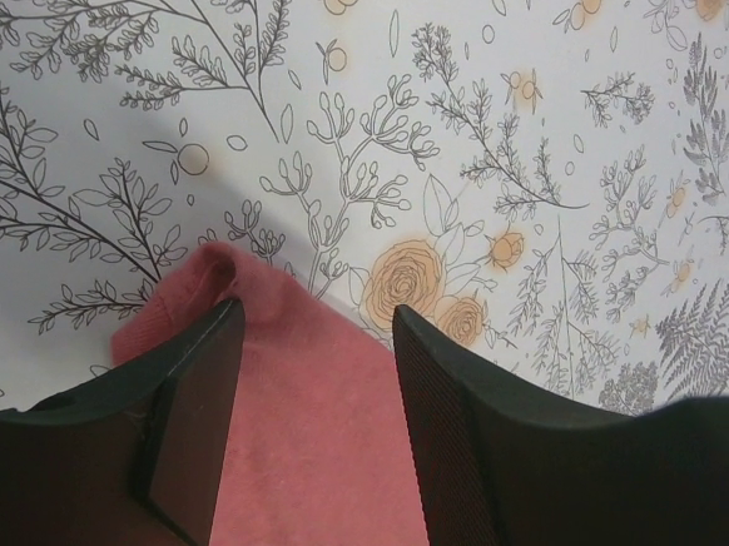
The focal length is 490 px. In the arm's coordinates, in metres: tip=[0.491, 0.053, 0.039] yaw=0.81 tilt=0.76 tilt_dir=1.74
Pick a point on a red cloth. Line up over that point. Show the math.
Red cloth: at (318, 472)
Going straight down, the gripper lands at: (285, 293)
Gap right in the image ≈ 0.016 m
Gap up in the image ≈ -0.084 m
Image right, in the arm's axes = (cos(yaw), sin(yaw)) = (cos(0.81), sin(0.81)) = (0.689, 0.724)
Image up, in the arm's axes = (-sin(yaw), cos(yaw)) = (-0.724, 0.689)
Move = gap right × image right + gap up × image up = 0.016 × (0.689, 0.724) + (-0.084) × (-0.724, 0.689) = (0.072, -0.046) m
Target = tip + move = (0.491, 0.053) + (0.072, -0.046) = (0.563, 0.007) m
Length of the move = √(0.072² + (-0.046)²) = 0.085 m
Lined up to begin with (within 0.02 m)? 0.085 ≥ 0.02, so no
